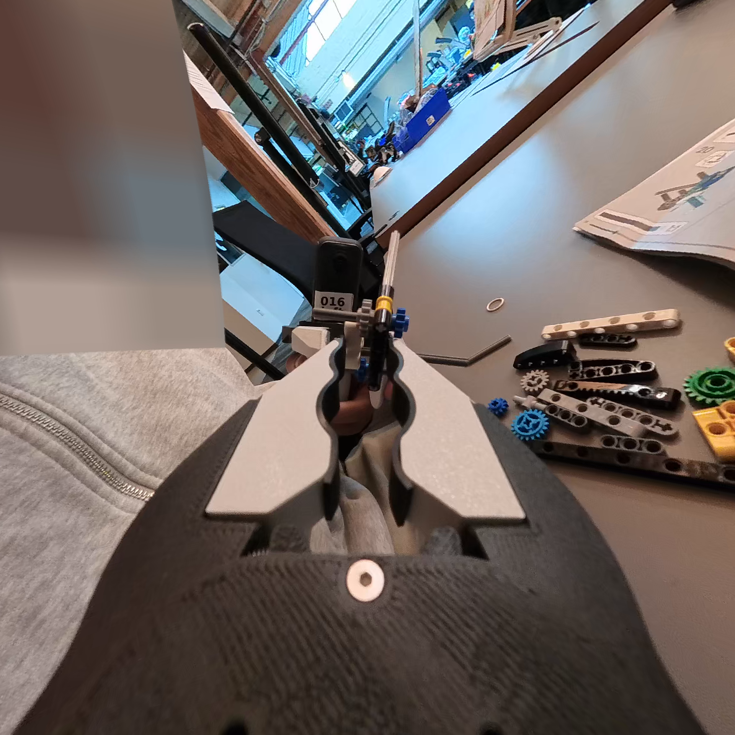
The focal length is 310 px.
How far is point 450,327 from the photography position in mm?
324

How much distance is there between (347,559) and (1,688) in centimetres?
16.9

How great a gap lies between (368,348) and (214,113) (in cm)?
194.7

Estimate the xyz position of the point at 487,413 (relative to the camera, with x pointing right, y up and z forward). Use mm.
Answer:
(35, -13, 90)

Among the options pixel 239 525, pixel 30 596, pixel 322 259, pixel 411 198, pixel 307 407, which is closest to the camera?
pixel 239 525

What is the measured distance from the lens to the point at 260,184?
5.461 ft

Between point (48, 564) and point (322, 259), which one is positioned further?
point (322, 259)

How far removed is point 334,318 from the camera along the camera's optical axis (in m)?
0.155

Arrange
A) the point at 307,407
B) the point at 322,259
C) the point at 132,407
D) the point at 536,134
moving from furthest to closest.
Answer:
1. the point at 536,134
2. the point at 322,259
3. the point at 132,407
4. the point at 307,407

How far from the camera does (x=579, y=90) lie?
0.525 meters

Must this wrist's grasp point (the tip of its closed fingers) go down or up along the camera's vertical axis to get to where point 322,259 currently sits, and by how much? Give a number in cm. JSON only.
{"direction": "up", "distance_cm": 8.7}

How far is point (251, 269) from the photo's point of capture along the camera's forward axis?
4.414m

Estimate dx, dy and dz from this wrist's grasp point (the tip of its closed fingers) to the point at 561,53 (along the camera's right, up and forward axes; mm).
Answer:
(423, 669, 519)

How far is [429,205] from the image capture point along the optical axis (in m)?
0.671

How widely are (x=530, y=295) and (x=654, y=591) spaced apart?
0.710 ft

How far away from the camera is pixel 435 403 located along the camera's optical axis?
9.3 cm

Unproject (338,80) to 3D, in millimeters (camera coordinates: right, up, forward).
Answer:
(-454, 4503, 4847)

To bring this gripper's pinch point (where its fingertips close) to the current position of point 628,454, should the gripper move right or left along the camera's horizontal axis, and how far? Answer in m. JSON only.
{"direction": "right", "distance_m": 0.119}

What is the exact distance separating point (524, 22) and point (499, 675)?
4.879 metres

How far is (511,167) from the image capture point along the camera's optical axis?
0.511 meters

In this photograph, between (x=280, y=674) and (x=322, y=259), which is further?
(x=322, y=259)

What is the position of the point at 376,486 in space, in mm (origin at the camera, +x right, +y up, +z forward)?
(8, -102, 264)

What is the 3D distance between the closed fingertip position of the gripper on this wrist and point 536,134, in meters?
0.614

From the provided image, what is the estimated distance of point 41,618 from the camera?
131 millimetres

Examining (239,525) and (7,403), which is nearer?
(239,525)

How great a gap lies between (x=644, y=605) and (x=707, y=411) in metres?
0.083

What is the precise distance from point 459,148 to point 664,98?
48.5 centimetres
